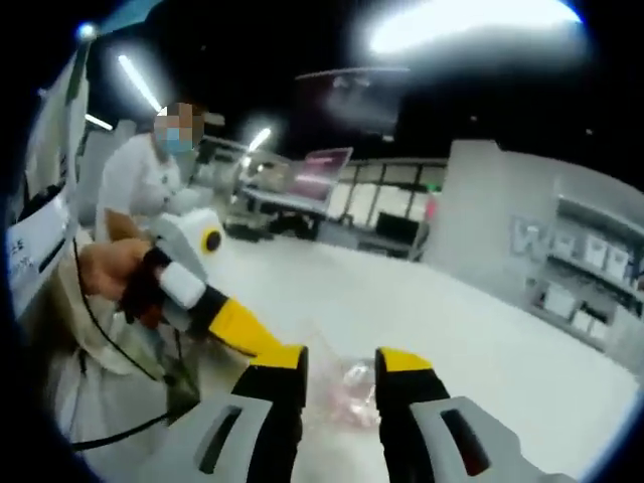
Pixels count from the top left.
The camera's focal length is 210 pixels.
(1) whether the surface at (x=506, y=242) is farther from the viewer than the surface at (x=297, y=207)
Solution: Yes.
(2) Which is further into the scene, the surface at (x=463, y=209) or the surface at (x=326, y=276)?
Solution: The surface at (x=463, y=209).
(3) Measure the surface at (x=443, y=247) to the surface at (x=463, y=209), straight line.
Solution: Around 0.59 metres.
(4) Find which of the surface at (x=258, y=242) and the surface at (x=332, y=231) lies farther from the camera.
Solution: The surface at (x=332, y=231).
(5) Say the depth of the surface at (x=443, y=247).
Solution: Around 2.64 metres.
